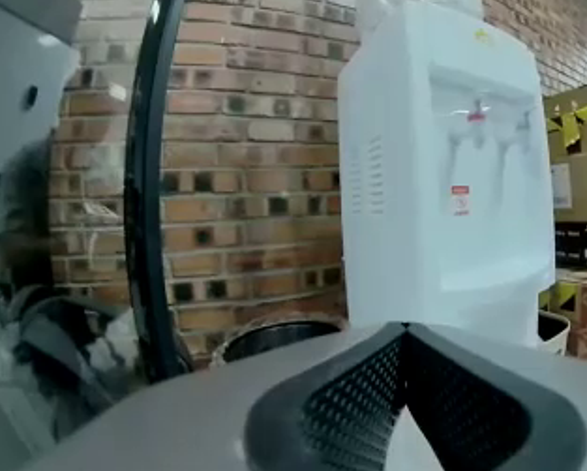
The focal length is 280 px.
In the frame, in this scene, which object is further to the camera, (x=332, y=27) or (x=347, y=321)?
(x=332, y=27)

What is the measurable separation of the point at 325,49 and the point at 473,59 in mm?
483

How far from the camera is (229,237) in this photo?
66.9 centimetres

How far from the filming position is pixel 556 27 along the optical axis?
0.811m

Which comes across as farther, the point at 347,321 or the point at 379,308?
the point at 347,321

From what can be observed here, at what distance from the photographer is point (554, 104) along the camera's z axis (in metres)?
0.597

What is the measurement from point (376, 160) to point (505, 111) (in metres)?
0.230

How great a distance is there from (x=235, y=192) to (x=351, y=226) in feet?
0.961

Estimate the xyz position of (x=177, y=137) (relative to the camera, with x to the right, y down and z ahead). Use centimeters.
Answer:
(-26.9, -20.6, 63.2)

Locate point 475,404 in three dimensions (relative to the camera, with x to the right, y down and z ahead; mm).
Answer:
(43, 48, 61)

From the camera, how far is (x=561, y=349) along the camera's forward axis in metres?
0.462

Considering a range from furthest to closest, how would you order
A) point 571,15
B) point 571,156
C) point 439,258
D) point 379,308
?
point 571,15 → point 571,156 → point 379,308 → point 439,258

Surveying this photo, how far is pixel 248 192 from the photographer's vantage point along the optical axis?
2.187ft

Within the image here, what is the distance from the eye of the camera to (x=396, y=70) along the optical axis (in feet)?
0.994

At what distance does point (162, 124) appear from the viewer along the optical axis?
14.09 inches

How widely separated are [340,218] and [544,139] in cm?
49.3

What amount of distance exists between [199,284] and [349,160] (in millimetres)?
430

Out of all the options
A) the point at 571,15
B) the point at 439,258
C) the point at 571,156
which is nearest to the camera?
the point at 439,258

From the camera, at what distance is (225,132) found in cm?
64.5

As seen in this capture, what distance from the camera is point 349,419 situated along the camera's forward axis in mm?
78

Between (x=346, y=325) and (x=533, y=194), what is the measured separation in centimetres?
43.7

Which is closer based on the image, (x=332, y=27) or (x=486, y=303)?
(x=486, y=303)

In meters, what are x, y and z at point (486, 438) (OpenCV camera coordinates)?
(0.044, 0.056, 0.056)
